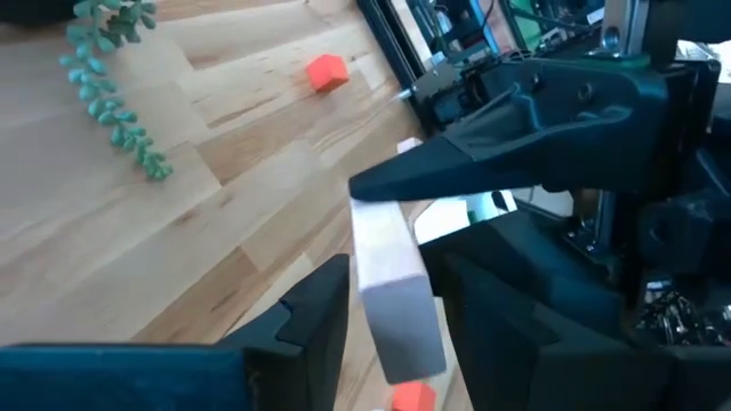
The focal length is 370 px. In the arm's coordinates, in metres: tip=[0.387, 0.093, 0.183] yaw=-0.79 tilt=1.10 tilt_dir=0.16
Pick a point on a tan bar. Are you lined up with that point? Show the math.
Tan bar: pixel (393, 290)
Spot straight below the gripper: (145, 333)
Error right in the image ≈ -0.023 m, ignoring height (the point only appears right of the landing spot because of the viewpoint)
Error up in the image ≈ -0.011 m, ignoring height (the point only appears above the landing spot because of the viewpoint)
Image right, in the arm's axes = (cos(yaw), sin(yaw)) = (cos(-0.79), sin(-0.79)) = (0.704, -0.710)
Image up, in the arm's axes = (-sin(yaw), cos(yaw)) = (0.710, 0.704)
Move = error right × image right + error up × image up = -0.023 × (0.704, -0.710) + (-0.011) × (0.710, 0.704) = (-0.024, 0.009) m
Target = tip + move = (0.387, 0.093) + (-0.024, 0.009) = (0.363, 0.102) m
Distance to move = √((-0.024)² + 0.009²) = 0.026 m
Lined up (within 0.02 m)? 0.026 ≥ 0.02, so no
